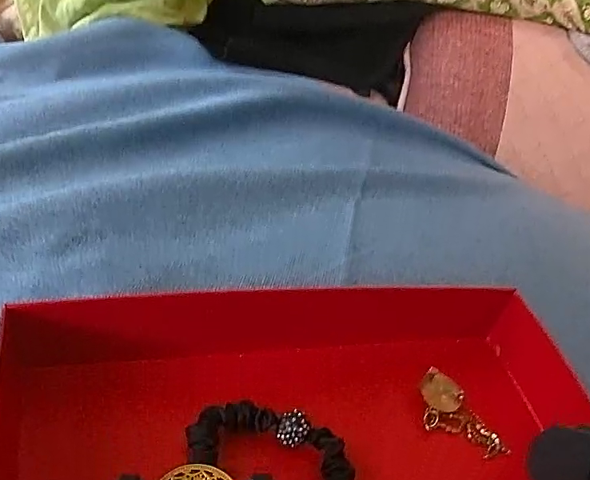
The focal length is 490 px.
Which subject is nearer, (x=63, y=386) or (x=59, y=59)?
(x=63, y=386)

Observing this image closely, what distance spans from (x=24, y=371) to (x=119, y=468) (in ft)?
0.182

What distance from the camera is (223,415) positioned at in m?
0.162

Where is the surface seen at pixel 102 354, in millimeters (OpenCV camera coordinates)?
(-73, 43, 174)

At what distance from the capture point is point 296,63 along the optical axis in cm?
52.1

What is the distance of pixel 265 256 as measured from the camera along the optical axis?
264 mm

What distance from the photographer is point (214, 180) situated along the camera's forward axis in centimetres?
29.7

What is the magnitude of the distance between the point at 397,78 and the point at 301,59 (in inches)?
4.64

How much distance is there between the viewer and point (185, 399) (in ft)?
0.565

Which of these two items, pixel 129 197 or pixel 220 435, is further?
pixel 129 197

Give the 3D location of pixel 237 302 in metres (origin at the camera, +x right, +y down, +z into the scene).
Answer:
(-0.022, 0.024, 0.184)

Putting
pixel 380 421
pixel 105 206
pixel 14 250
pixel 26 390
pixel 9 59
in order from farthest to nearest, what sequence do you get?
1. pixel 9 59
2. pixel 105 206
3. pixel 14 250
4. pixel 380 421
5. pixel 26 390

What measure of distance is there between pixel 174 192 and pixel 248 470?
0.170 meters

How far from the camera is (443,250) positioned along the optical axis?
0.317 meters

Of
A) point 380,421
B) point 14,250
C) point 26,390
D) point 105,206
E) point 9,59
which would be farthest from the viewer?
point 9,59

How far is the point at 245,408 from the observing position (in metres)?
0.165

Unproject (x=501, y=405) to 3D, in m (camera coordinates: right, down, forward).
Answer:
(0.102, 0.072, 0.213)

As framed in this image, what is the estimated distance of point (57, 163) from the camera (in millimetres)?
281

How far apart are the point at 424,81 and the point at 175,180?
365 millimetres

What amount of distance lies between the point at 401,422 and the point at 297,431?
0.169 feet

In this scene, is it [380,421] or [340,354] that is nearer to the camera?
[380,421]

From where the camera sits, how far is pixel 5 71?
0.404 metres

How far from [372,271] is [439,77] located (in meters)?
0.339
